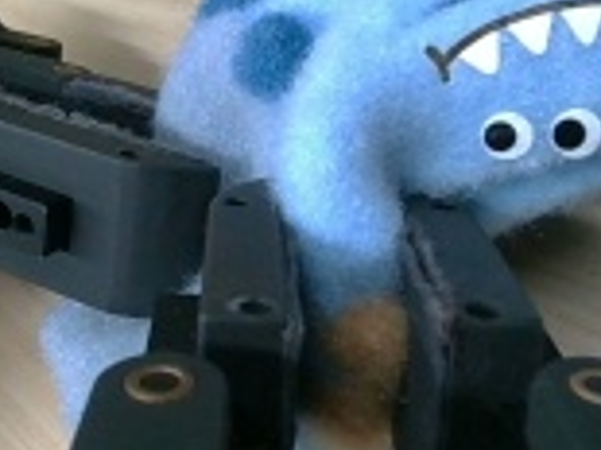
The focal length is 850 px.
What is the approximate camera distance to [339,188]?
88 mm

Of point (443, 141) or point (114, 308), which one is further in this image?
point (114, 308)

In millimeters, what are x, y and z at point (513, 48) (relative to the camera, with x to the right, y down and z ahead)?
(21, -17, 84)

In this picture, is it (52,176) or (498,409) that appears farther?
(52,176)

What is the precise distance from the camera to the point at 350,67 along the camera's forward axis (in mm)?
90

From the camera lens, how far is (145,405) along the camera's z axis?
6.3 centimetres

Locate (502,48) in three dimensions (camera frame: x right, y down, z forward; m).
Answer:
(0.020, -0.018, 0.084)

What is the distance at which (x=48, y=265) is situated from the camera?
121mm

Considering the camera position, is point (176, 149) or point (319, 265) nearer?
point (319, 265)

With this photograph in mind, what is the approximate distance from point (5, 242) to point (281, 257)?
0.181 feet

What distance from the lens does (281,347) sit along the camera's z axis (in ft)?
0.23

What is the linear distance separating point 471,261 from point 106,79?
0.301 feet

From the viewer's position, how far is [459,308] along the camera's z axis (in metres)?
0.07

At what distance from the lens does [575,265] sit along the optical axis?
0.351 feet

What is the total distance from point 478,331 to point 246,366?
1.9 centimetres

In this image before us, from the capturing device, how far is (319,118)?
3.53 inches

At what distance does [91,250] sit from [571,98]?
6.7 centimetres

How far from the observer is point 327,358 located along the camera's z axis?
0.289ft

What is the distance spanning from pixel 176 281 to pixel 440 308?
53 mm

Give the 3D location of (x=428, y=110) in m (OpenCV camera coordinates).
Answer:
(0.013, -0.012, 0.087)
